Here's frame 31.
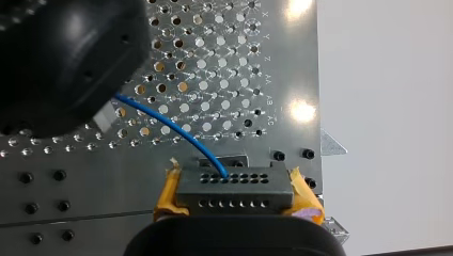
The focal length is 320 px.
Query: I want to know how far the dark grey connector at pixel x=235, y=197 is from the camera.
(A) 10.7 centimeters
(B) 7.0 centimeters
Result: (A)
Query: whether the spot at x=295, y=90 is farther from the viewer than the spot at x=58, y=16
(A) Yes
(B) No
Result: (A)
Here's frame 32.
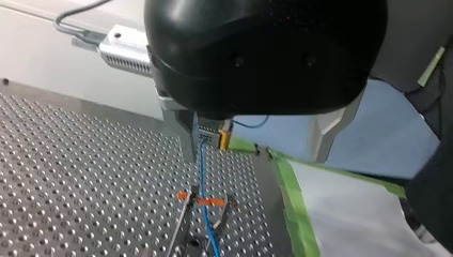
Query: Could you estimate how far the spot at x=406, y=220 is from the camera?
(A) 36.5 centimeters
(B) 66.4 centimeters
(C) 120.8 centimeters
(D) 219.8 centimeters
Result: (B)
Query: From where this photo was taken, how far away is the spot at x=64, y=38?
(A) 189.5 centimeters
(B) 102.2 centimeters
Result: (B)
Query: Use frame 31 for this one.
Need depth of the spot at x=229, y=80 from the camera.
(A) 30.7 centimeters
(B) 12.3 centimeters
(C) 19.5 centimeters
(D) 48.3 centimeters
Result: (A)
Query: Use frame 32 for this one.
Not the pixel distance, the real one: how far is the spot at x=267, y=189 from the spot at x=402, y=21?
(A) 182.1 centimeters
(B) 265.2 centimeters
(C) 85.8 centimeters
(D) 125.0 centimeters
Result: (C)
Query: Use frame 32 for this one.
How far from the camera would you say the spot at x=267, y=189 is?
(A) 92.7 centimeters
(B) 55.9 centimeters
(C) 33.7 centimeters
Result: (B)
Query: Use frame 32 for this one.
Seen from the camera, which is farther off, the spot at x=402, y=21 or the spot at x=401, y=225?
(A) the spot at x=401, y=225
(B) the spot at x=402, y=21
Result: (B)
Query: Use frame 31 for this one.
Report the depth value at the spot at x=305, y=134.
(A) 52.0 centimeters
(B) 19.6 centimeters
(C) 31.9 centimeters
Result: (C)
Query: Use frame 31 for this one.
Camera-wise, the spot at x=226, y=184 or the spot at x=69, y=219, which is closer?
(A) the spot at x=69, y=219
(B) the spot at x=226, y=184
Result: (B)
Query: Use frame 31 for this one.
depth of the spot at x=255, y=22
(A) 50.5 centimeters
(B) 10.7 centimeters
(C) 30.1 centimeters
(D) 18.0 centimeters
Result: (C)
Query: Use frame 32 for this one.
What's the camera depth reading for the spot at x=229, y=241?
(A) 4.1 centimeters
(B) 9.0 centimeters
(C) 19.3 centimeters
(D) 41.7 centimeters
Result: (D)
